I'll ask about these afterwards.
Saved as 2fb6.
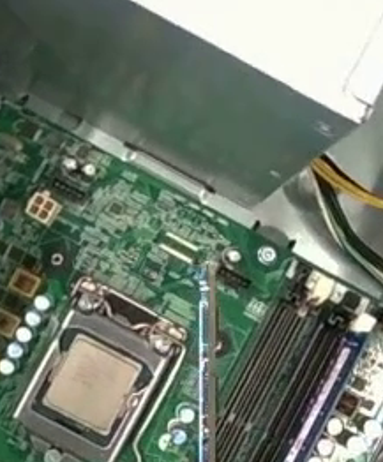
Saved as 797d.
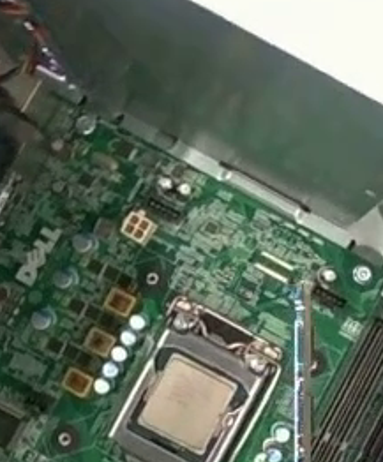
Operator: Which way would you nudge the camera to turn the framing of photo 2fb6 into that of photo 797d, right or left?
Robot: left
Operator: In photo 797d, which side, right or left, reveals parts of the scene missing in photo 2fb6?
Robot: left
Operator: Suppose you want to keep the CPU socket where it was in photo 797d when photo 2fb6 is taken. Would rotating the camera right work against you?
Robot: yes
